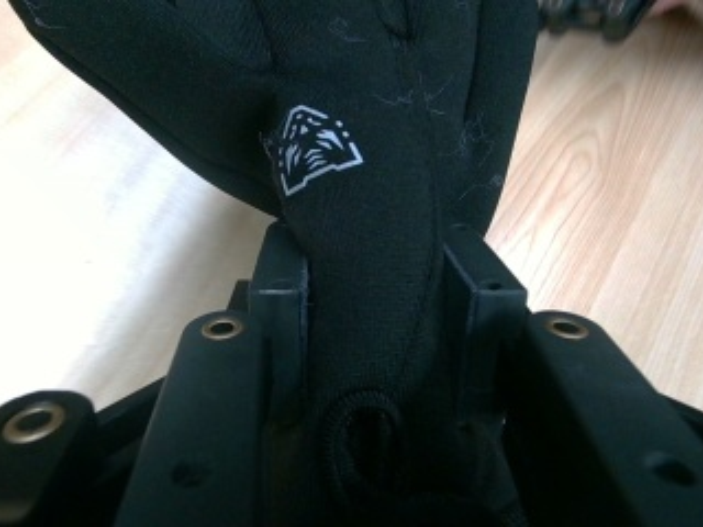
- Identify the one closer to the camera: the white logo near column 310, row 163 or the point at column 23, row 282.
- The white logo near column 310, row 163
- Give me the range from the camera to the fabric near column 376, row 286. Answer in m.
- 0.087 m
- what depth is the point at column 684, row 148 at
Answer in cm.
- 25.4 cm
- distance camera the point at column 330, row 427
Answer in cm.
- 8.1 cm
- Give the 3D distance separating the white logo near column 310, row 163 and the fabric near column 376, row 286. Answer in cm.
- 2.7 cm
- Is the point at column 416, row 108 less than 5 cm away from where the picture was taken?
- No
